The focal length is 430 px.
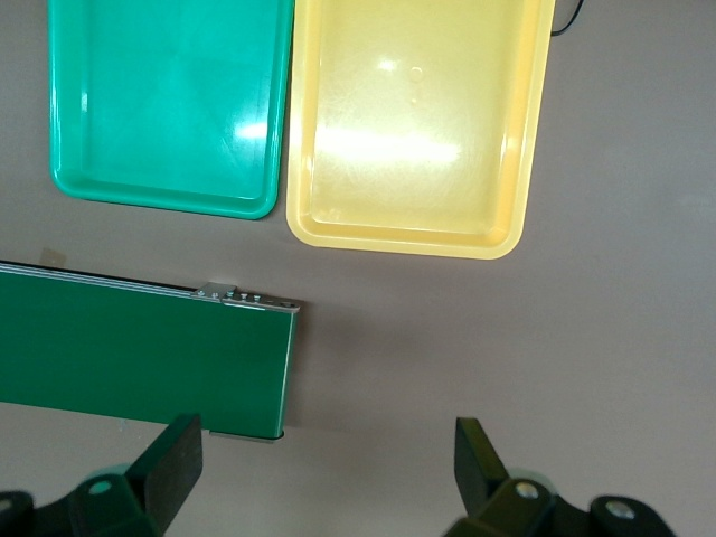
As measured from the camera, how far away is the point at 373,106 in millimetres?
484

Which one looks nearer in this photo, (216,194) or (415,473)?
(216,194)

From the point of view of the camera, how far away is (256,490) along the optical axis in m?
0.57

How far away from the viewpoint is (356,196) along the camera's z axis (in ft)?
1.65

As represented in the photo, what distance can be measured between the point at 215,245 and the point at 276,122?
161 millimetres

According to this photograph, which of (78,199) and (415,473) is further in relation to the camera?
(415,473)

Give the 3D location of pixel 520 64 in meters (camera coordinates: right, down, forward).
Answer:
(0.174, -0.224, 0.468)

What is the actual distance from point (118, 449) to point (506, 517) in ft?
2.01

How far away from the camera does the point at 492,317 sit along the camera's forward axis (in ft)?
1.73

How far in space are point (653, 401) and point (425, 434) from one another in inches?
11.60

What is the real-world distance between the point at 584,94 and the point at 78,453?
2.512 feet

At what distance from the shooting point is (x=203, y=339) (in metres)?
0.46

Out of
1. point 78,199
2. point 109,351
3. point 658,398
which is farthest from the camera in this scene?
point 658,398

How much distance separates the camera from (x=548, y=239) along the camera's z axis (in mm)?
510

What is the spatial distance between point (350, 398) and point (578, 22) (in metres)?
0.51

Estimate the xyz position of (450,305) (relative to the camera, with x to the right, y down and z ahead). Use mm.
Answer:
(108, 43, 525)

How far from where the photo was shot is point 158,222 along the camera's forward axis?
1.670 feet

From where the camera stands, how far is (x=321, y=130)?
488mm

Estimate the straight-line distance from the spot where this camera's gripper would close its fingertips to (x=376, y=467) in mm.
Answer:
450

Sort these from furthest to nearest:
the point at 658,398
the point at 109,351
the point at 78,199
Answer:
the point at 658,398
the point at 78,199
the point at 109,351

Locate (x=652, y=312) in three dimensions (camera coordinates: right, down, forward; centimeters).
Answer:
(35.8, 5.2, 52.7)

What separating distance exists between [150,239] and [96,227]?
65mm

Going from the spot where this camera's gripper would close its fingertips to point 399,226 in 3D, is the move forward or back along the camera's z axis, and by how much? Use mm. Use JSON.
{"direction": "forward", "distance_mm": 346}

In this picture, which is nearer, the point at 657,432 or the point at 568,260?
the point at 568,260

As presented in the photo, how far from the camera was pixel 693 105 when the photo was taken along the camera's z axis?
0.48 m

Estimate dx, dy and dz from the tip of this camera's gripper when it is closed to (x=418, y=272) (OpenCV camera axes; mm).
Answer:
(80, -57, 354)

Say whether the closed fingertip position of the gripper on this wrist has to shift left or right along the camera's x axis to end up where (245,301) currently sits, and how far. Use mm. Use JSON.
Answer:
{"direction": "left", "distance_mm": 112}
